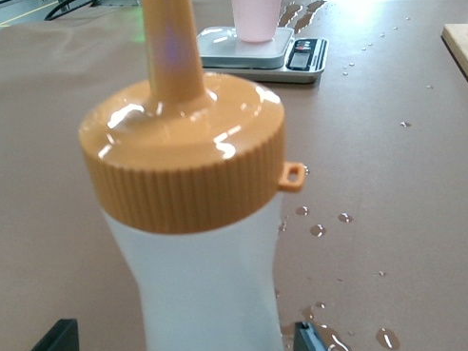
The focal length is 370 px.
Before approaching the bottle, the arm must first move zero inches right and three inches up.
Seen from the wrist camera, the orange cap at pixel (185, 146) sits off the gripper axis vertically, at three inches up.
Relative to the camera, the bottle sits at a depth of three inches.
